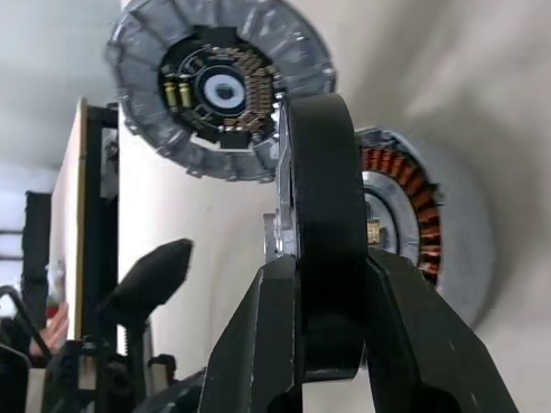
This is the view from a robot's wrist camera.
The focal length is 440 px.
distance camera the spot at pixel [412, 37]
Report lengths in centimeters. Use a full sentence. The spot at pixel [412, 37] lies at roughly 19.2 cm from the camera.
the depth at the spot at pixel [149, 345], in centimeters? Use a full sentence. The z-distance from the camera to the spot at pixel [149, 345] is 23.7 cm.
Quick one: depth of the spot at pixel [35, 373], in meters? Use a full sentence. The spot at pixel [35, 373] appears at a camera distance of 0.189 m.
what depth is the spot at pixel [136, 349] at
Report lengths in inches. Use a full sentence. The camera sees the spot at pixel [136, 349] at a depth of 8.9 in.
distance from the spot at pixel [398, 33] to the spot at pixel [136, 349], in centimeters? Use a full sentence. The distance from the spot at pixel [398, 33] to the spot at pixel [136, 349] is 20.3 cm.
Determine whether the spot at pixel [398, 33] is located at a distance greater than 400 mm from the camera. No
